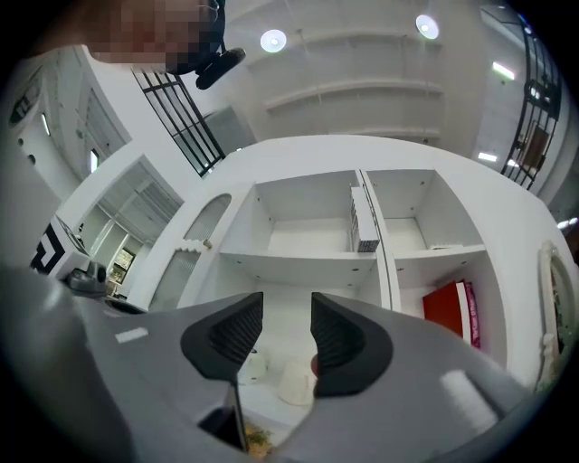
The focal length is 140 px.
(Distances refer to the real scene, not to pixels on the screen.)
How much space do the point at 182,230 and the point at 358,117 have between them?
4.057m

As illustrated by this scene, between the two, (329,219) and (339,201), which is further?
(329,219)

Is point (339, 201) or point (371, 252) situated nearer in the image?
point (371, 252)

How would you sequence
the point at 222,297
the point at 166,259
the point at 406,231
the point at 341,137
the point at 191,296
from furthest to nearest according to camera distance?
the point at 341,137 > the point at 406,231 > the point at 166,259 > the point at 222,297 > the point at 191,296

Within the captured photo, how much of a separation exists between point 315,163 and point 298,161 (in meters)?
0.174

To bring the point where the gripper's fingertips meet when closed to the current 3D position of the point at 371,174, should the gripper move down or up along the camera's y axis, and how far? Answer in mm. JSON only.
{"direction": "up", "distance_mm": 229}

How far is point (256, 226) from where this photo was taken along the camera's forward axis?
0.547m

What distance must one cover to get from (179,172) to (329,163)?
173.0cm

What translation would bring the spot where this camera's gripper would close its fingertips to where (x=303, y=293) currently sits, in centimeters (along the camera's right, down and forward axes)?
(6.2, 18.0, 34.5)

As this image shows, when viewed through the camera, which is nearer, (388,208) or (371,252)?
(371,252)

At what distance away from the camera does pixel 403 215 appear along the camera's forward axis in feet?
1.598

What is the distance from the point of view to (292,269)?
13.84 inches

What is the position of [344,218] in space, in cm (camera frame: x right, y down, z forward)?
(25.7, -4.0, 59.5)

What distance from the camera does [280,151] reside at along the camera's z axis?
141.0 cm

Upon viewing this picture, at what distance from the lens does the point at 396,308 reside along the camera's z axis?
16.4 centimetres

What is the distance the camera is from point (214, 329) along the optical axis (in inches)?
1.86

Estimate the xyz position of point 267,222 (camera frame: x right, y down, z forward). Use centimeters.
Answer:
(-9.6, -2.0, 63.2)

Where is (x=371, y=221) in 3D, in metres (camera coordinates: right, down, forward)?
(0.162, -0.012, 0.240)

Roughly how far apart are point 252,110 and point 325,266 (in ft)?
12.424

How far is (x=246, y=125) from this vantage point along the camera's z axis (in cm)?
267.1

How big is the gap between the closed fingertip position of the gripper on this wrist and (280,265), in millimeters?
241

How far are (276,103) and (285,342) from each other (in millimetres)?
4155

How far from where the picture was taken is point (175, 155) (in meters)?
1.289

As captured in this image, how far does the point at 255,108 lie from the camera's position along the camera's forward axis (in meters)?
2.658

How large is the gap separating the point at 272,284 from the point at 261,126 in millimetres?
3773

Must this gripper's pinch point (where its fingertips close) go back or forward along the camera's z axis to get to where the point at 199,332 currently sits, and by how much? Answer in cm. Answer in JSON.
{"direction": "back", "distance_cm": 6.6}

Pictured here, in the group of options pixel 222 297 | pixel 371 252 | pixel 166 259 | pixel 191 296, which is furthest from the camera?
pixel 166 259
